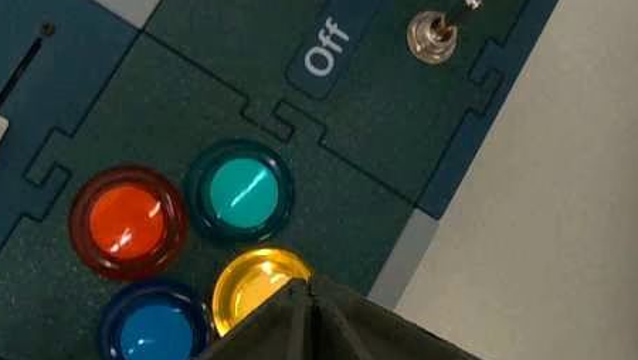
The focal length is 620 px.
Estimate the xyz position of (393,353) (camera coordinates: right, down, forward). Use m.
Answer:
(0.011, 0.026, 0.094)

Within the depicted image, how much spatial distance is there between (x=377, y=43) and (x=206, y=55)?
5.4 centimetres

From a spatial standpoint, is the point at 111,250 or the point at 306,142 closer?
the point at 111,250

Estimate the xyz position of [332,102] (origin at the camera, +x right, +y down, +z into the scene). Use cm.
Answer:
(0.4, -2.4, 19.1)

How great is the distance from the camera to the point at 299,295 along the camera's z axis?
4.77 inches

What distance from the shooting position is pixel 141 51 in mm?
176

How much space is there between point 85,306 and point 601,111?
0.268 metres

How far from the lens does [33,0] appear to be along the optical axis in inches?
6.64

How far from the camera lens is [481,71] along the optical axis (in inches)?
8.07

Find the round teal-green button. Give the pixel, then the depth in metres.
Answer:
(240, 193), 0.173 metres

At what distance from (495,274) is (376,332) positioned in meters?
0.214

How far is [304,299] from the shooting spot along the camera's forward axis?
0.119 meters

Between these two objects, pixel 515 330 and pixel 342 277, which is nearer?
pixel 342 277

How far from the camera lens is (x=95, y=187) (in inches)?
6.56

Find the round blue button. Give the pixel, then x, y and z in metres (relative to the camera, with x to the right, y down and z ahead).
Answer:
(155, 336), at (-0.045, 0.043, 0.165)

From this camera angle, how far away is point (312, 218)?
18.7cm

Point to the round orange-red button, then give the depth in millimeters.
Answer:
[125,221], 165 millimeters

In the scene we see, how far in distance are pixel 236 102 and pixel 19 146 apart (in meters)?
0.063

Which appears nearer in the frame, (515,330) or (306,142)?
(306,142)

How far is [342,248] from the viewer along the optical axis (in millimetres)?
190
